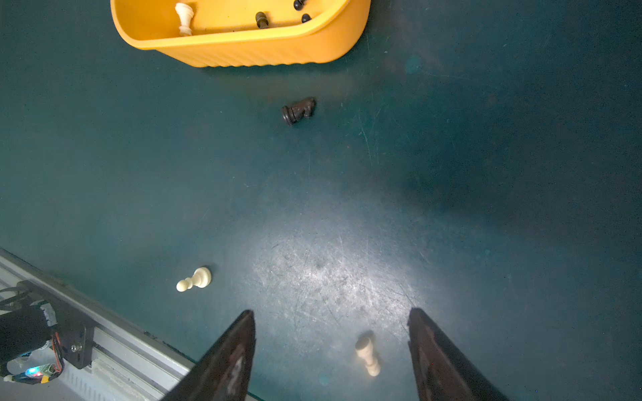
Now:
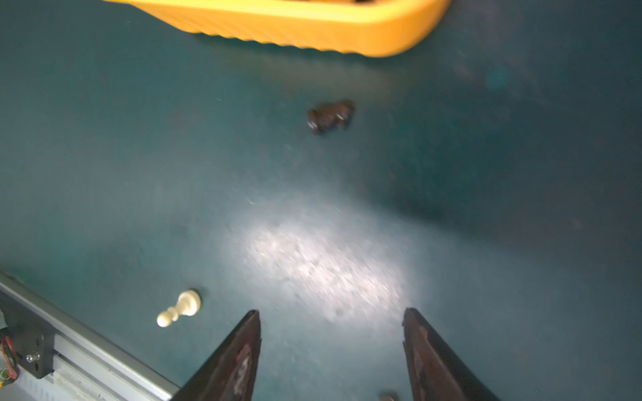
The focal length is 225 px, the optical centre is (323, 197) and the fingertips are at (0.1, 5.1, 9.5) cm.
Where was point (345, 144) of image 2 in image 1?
[311, 129]
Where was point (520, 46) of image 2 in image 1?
[424, 40]
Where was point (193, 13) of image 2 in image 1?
[197, 50]
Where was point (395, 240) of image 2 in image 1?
[355, 197]
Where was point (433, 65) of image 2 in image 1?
[368, 63]
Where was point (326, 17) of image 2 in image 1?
[279, 36]
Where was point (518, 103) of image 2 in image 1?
[429, 79]
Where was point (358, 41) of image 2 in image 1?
[309, 52]
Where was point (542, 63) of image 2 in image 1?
[441, 49]
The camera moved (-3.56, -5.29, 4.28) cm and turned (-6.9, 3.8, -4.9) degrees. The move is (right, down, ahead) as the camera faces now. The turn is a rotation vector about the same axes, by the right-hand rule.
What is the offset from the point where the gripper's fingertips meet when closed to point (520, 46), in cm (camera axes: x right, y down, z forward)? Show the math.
Same point in image 1: (424, 40)
Lens distortion: small
Corrected for the turn = (424, 40) rotated by (6.9, -3.8, 4.9) degrees = (430, 11)
Shift in x = 430 − 520 = -90 px
Pixels from centre = 430 − 323 = 107 px
Depth = (focal length × move right − pixels from centre × move ahead) / shift = (225 × (-3.56) − 107 × 4.28) / (-90) = (-801 − 457.96) / (-90) = -1258.96 / (-90) = 14.0 cm
Right of the camera ≈ 12.2 cm
Down from the camera ≈ -8.8 cm
Offset = (right, down, depth) − fingertips = (12.2, -8.8, 14.0) − (0.1, 5.1, 9.5) = (12.1, -13.9, 4.5) cm
Between the fingers? no
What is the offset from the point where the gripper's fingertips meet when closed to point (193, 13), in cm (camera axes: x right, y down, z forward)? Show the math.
Same point in image 1: (197, 50)
Lens distortion: small, but non-square pixels can throw off triangulation
Depth ≈ 13.2 cm
Right of the camera ≈ -7.7 cm
Down from the camera ≈ -10.1 cm
Offset = (right, down, depth) − fingertips = (-7.7, -10.1, 13.2) − (0.1, 5.1, 9.5) = (-7.8, -15.2, 3.7) cm
Between the fingers? no
